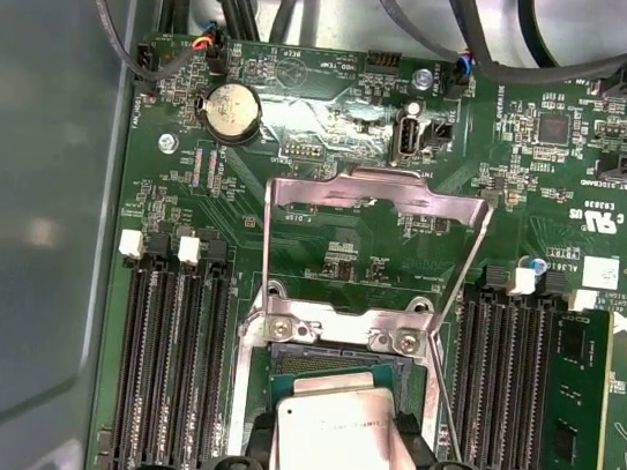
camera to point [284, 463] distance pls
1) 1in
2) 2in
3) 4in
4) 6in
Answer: 4)
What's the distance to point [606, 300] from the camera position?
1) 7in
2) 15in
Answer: 1)
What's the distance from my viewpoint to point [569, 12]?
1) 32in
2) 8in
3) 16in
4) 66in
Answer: 2)
